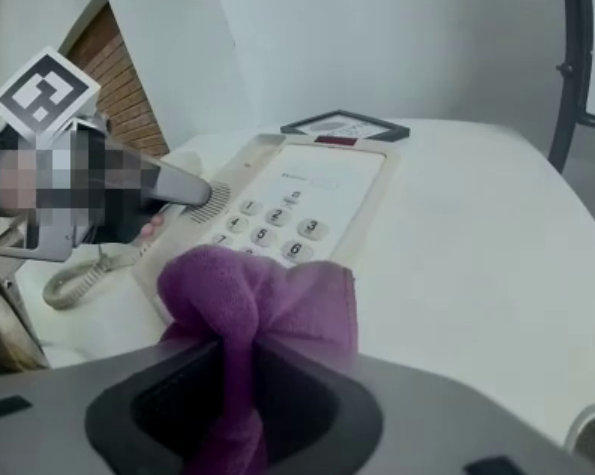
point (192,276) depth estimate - 102 millimeters
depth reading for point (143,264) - 179 millimeters
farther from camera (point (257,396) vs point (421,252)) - point (421,252)
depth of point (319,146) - 197 millimeters
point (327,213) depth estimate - 151 millimeters
